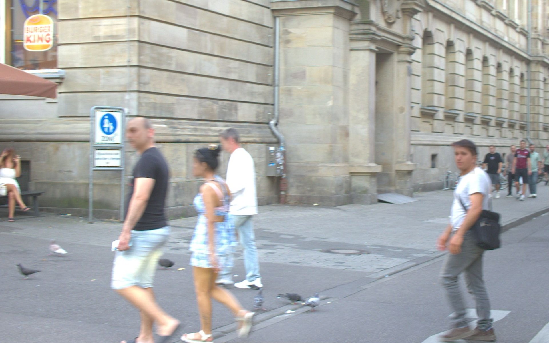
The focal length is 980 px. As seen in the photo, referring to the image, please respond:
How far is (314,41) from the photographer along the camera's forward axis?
23583 millimetres

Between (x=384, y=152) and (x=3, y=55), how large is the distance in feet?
32.1

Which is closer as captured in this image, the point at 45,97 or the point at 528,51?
the point at 45,97

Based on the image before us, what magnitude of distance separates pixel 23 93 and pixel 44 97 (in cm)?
43

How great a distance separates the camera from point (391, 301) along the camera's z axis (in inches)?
416

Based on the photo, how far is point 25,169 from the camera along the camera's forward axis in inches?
681

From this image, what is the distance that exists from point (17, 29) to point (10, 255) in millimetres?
8233

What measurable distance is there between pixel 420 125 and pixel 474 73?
46.3 ft

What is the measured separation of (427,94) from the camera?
32957 millimetres

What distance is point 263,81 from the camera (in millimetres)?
22971

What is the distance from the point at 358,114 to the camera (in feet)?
80.2

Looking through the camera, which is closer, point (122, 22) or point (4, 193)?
point (4, 193)

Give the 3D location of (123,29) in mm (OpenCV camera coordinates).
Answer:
(-2794, -2584, 18338)

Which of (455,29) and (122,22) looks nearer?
(122,22)

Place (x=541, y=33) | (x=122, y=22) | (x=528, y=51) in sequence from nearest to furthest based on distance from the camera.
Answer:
(x=122, y=22), (x=528, y=51), (x=541, y=33)

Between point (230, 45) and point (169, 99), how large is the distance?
2.91 meters

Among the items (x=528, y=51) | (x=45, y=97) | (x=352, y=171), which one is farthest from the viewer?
(x=528, y=51)

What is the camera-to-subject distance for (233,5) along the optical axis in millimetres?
21427

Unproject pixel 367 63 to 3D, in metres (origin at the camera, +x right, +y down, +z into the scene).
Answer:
(2.36, -2.59, 24.39)

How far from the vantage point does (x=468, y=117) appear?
38.5 meters

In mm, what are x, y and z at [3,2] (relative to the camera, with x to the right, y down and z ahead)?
(-5451, -3318, 19804)

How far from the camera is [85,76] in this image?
18.8 metres

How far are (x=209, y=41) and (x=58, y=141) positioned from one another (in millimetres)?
3897
